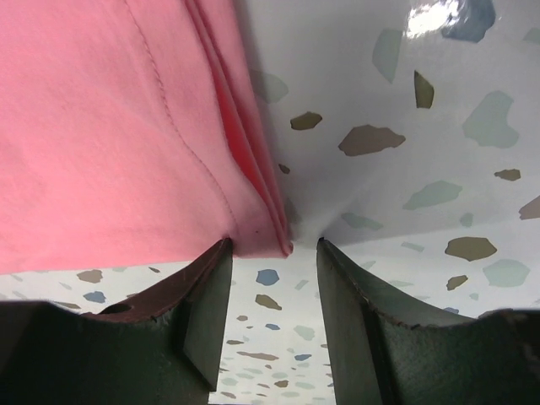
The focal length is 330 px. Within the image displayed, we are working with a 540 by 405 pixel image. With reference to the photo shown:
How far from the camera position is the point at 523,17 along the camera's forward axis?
0.269 ft

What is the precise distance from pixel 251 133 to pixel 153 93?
0.03m

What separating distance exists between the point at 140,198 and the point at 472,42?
12.7cm

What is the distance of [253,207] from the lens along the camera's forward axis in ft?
0.42

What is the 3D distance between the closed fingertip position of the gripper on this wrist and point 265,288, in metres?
0.04

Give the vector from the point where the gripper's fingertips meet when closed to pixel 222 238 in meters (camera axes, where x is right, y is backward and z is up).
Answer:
(-0.023, 0.001, 0.004)

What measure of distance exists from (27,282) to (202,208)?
0.511 ft

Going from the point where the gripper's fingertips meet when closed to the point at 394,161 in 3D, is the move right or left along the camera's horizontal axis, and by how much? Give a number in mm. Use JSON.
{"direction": "right", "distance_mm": 43}

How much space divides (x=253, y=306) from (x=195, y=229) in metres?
0.08

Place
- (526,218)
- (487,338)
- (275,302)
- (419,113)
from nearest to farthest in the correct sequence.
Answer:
1. (487,338)
2. (419,113)
3. (526,218)
4. (275,302)

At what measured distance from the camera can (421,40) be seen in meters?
0.09

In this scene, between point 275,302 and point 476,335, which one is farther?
point 275,302

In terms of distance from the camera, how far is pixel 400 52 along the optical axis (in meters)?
0.09

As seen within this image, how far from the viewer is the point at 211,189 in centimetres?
12.8

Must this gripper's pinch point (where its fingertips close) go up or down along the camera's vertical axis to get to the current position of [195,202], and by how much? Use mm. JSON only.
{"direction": "up", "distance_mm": 20}

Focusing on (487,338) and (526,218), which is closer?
(487,338)

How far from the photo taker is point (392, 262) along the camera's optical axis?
0.16 meters

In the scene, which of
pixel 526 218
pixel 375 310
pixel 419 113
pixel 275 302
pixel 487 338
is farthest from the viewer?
pixel 275 302

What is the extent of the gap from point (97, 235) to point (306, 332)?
13.9 centimetres

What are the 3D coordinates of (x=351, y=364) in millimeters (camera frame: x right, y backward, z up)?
(19, -82, -39)

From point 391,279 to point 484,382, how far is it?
136mm

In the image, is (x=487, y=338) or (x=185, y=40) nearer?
(x=487, y=338)

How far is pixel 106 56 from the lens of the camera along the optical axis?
0.10m

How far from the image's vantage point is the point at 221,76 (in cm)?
9.6

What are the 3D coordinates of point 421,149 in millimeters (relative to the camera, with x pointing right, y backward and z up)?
(49, -112, 20)

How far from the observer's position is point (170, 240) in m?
0.15

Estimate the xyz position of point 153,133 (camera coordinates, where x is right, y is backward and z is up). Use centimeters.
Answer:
(-4.2, -11.4, 2.6)
